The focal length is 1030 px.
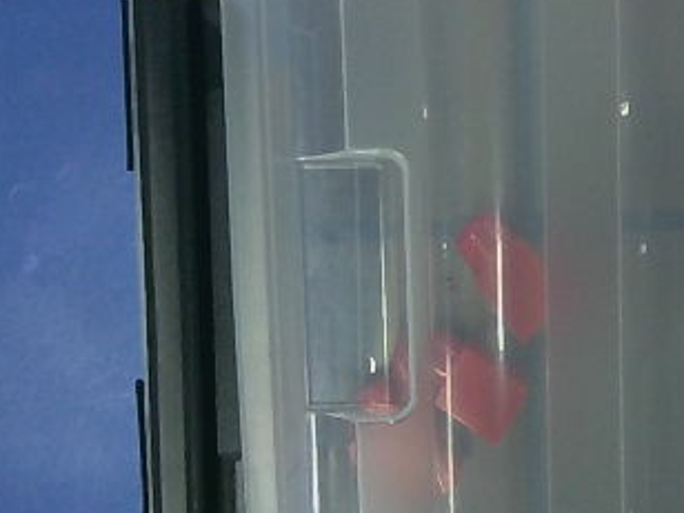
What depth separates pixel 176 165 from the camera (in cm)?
31.8

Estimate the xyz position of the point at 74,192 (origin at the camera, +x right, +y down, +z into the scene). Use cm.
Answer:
(-12.3, -3.0, 50.4)

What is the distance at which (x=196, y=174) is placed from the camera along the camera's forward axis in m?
0.321

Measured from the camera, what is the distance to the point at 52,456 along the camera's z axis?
1.699 ft

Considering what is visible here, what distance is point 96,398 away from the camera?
51.2 cm

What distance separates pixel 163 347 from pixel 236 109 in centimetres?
7.6

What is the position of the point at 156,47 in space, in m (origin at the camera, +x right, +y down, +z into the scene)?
(-0.054, -0.061, 0.315)

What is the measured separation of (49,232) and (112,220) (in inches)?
1.18

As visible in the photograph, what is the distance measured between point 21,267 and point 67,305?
2.8cm

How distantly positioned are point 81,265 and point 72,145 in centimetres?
5.6

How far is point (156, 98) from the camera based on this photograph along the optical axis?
0.316 meters

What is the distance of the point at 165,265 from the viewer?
0.321 m

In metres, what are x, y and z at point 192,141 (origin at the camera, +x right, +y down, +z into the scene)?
(-0.044, -0.035, 0.319)

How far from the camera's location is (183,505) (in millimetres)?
326

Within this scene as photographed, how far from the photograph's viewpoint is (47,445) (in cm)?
51.8

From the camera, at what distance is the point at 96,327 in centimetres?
50.8
